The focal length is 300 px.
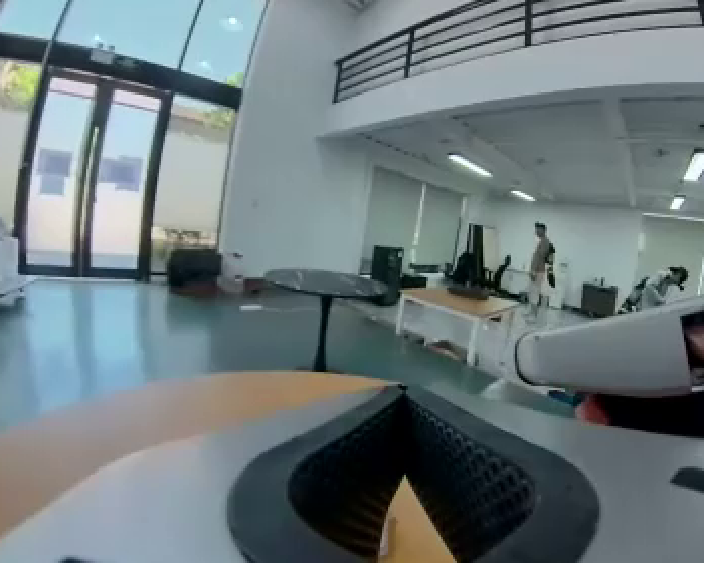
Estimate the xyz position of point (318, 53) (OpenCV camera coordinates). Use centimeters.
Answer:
(-58.6, -328.5, 373.4)

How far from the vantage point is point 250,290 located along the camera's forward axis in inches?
157.50

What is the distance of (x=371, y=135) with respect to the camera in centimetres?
449.0

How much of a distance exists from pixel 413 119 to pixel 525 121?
125.3cm

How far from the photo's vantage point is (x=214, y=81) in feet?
10.868

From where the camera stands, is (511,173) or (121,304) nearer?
(121,304)

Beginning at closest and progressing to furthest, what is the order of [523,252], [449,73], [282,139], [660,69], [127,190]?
[660,69] → [449,73] → [127,190] → [282,139] → [523,252]

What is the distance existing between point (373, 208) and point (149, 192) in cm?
336.1

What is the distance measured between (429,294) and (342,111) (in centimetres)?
260.7

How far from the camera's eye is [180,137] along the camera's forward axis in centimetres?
334.2

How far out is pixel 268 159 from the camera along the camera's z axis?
3.844 m

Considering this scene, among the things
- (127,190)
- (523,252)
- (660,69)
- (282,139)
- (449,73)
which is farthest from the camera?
(523,252)

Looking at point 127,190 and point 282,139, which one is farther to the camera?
point 282,139

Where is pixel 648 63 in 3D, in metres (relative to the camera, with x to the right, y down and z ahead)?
(1.853, -1.360, 1.078)

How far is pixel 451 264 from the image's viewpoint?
6853 mm

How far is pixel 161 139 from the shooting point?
3217 millimetres

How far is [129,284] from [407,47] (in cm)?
428.4

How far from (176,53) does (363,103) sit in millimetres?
2453

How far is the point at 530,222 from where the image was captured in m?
5.573

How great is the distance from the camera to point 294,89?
12.248ft

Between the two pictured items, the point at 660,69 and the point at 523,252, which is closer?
the point at 660,69

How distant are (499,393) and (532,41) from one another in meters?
2.920

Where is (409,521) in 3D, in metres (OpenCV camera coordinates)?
(0.059, 0.295, 0.322)
